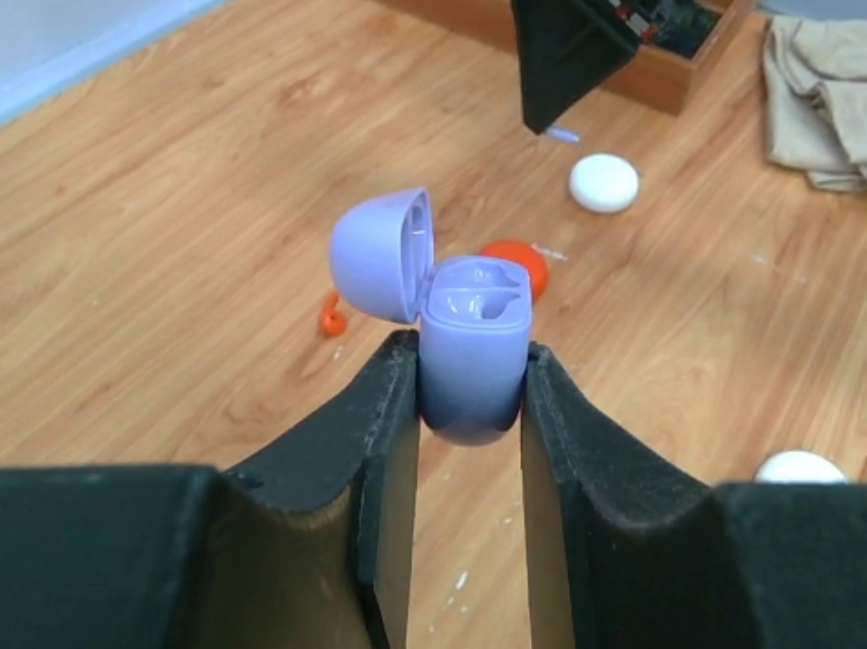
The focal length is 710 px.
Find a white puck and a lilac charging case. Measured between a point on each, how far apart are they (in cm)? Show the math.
White puck: at (604, 182), depth: about 50.0 cm
Lilac charging case: at (472, 300), depth: about 12.8 cm
Offset in the image plane: about 11.3 cm
Depth offset = 50.0 - 12.8 = 37.2 cm
Distance = sqrt(offset in the image plane^2 + depth offset^2) = sqrt(11.3^2 + 37.2^2) = 38.9 cm
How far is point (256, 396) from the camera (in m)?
0.41
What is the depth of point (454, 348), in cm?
12.1
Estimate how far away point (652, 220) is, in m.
0.51
